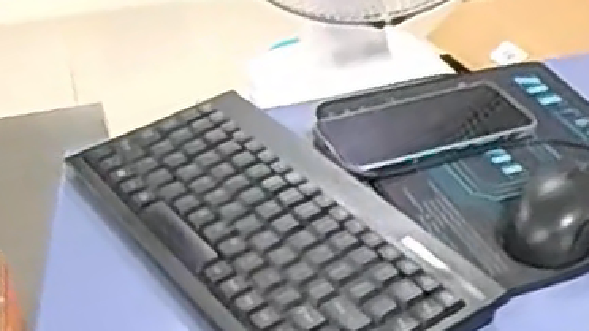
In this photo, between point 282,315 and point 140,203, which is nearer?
point 282,315

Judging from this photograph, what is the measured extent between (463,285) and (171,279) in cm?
17.3

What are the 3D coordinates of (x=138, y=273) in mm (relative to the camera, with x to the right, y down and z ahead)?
(-96, 67, 574)

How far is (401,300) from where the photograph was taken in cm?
53.1

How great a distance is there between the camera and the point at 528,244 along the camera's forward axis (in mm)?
598

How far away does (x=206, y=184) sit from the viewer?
2.075 ft

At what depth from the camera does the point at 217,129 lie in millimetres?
688

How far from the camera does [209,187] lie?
0.631 m

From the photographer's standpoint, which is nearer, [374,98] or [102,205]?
[102,205]

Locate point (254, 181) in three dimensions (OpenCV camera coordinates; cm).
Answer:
(-2.8, 1.1, 63.5)

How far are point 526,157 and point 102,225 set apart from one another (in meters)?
0.312

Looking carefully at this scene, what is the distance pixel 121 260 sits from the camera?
1.907 ft

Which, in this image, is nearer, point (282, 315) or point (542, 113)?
point (282, 315)

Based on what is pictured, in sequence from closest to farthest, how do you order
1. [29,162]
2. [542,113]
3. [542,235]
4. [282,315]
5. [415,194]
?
1. [282,315]
2. [542,235]
3. [415,194]
4. [542,113]
5. [29,162]

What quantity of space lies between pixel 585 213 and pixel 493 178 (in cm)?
8.3

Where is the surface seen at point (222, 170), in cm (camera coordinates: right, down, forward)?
(-5.0, 0.3, 64.5)

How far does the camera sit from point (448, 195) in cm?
66.1

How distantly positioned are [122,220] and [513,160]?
0.939ft

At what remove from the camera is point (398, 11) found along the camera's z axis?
46.78 inches

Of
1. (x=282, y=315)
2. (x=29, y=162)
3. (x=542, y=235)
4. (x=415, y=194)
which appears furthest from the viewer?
(x=29, y=162)

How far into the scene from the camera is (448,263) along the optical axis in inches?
22.28

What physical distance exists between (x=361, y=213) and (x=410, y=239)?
0.040 meters
